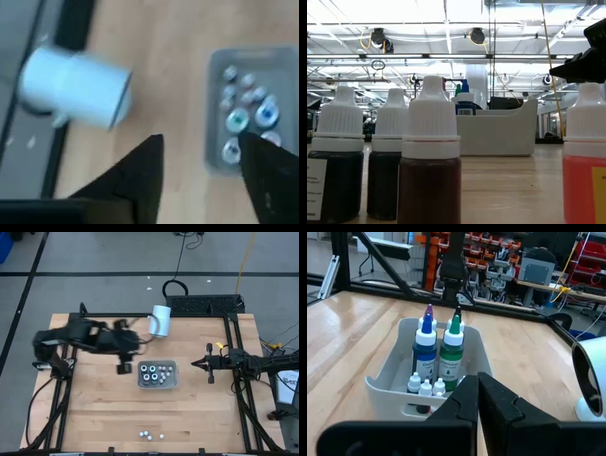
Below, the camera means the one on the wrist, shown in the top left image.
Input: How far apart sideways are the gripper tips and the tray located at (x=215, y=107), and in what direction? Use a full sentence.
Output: The TCP must translate sideways to align with the tray located at (x=215, y=107), by 0.058 m to the right.
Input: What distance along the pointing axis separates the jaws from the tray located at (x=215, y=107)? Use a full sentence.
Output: The along-axis distance from the fingertips to the tray located at (x=215, y=107) works out to 0.320 m.
